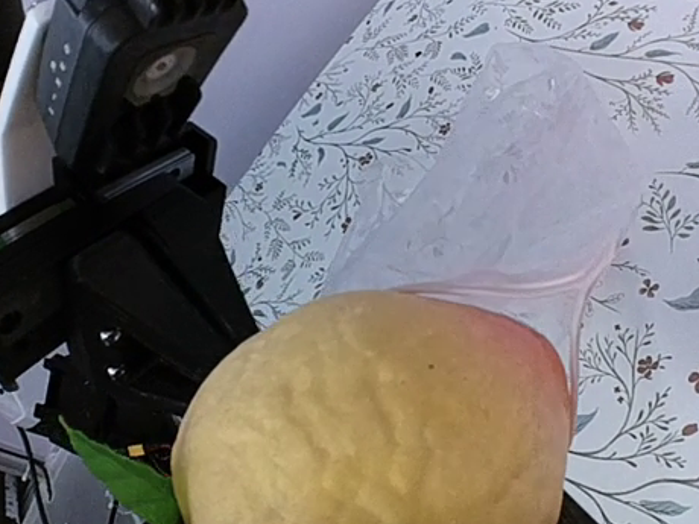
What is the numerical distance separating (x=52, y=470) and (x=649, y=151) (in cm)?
83.8

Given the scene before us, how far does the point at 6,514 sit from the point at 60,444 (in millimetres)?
435

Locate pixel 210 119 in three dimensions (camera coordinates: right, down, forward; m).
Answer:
(-0.183, -0.186, 0.646)

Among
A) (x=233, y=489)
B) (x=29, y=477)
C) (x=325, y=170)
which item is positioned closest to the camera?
(x=233, y=489)

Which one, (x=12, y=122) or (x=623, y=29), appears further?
(x=623, y=29)

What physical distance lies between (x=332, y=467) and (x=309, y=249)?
43.9 centimetres

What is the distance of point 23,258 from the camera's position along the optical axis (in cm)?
11.8

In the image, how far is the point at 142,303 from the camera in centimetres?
12.8

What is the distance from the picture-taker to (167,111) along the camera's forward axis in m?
0.11

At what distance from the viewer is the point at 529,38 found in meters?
0.45

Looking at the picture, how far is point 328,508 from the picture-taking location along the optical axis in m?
0.07

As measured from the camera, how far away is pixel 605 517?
9.47 inches

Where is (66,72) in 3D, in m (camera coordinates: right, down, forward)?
(-0.055, -0.037, 0.086)

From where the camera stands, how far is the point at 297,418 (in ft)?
0.23

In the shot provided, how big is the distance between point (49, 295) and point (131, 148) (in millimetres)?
48

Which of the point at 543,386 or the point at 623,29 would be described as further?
the point at 623,29

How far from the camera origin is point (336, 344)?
78 mm

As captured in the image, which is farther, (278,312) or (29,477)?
(29,477)

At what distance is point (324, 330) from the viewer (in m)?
0.08

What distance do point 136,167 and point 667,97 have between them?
0.36 m

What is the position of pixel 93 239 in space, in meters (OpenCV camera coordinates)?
(-0.070, -0.006, 0.130)

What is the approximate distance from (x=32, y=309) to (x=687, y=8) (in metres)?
0.49

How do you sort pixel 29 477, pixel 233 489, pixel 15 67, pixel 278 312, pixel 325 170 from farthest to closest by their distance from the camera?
pixel 29 477, pixel 325 170, pixel 278 312, pixel 15 67, pixel 233 489
